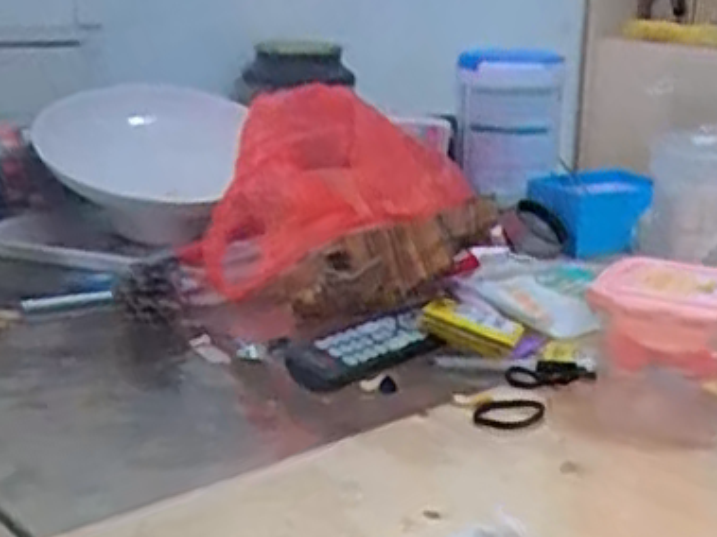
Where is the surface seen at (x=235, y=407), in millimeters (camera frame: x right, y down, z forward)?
(-86, 98, 768)

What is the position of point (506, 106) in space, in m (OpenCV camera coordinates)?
(0.170, -0.186, 1.241)

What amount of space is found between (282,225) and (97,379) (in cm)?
25.0

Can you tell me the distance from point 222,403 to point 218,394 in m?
0.020

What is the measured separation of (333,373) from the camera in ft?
2.650

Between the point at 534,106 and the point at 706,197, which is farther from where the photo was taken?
the point at 534,106

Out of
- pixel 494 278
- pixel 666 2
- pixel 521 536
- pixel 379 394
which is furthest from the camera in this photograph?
pixel 666 2

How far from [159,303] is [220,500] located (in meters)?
0.313

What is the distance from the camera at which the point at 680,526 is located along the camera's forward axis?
0.603m

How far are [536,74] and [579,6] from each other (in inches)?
29.86

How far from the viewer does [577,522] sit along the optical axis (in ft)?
1.993

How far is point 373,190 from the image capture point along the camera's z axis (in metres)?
1.022

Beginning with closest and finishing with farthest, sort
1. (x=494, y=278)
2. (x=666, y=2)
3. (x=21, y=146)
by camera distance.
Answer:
(x=494, y=278) → (x=21, y=146) → (x=666, y=2)

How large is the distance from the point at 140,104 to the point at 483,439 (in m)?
0.624

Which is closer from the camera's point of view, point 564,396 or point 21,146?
point 564,396

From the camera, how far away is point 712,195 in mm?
812

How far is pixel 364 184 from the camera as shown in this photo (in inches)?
39.97

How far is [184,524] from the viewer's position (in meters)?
0.584

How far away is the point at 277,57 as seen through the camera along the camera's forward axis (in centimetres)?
131.1

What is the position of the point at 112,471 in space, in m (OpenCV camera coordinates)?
(-0.149, 0.124, 0.670)

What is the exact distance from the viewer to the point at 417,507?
0.621 metres

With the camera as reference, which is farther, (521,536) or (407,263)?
(407,263)

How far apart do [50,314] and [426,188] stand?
1.324 ft
